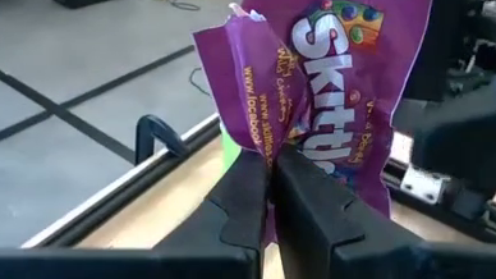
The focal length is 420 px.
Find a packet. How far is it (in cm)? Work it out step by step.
Location: (308, 56)
Opposite edges: (201, 59), (399, 99)
Size in the image = √((399 − 201)² + (99 − 59)²) = 202 px
True size ≈ 5.5 cm
Depth = focal length × true size ÷ size in the image = 420 × 5.5 ÷ 202 = 11.4 cm
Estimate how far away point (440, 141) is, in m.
0.081
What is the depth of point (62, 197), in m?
1.648
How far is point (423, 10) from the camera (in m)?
0.110
